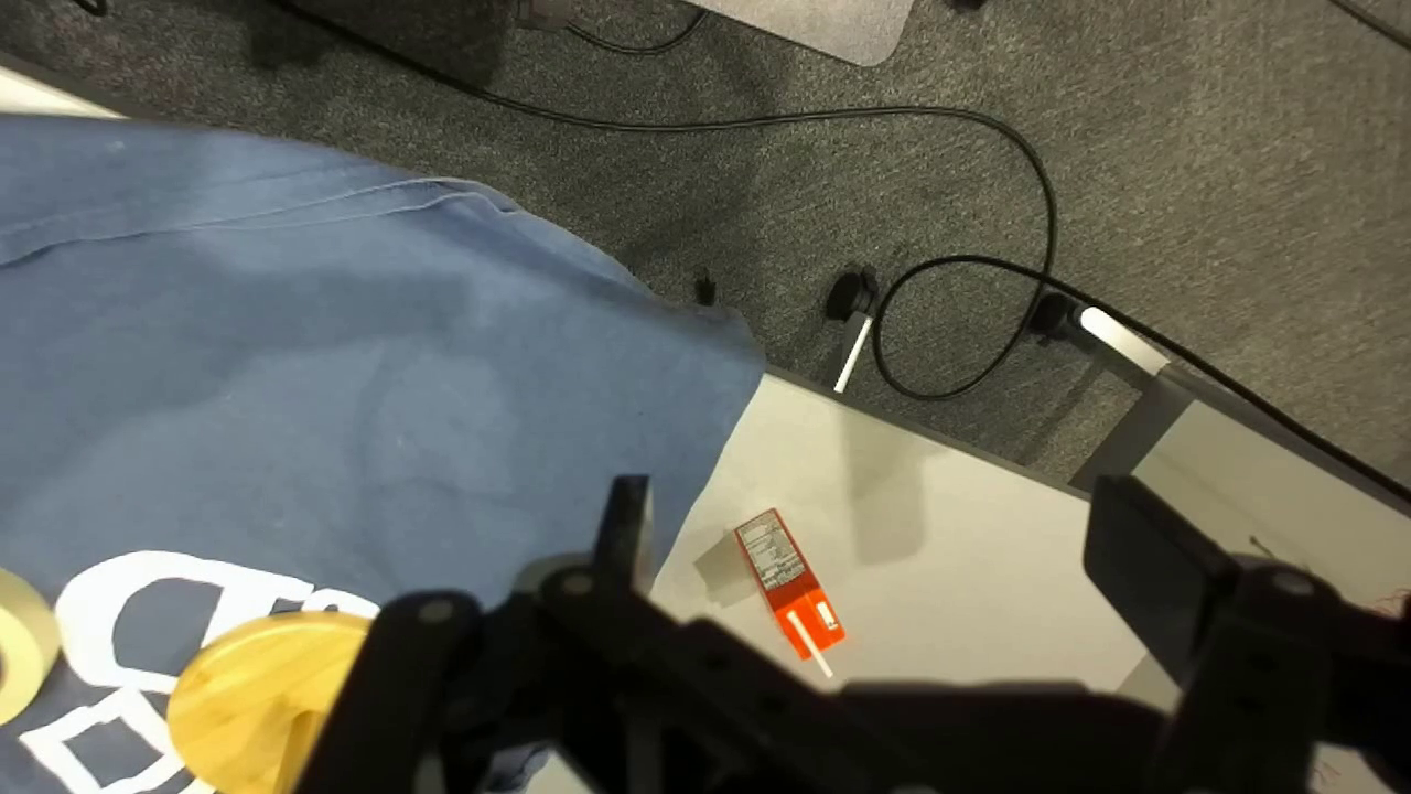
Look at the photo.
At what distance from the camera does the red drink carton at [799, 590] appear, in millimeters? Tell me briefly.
From the lens, the red drink carton at [799, 590] is about 482 mm away.
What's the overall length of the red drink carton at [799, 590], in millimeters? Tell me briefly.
The physical length of the red drink carton at [799, 590] comes to roughly 97 mm.
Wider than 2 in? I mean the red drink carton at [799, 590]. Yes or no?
no
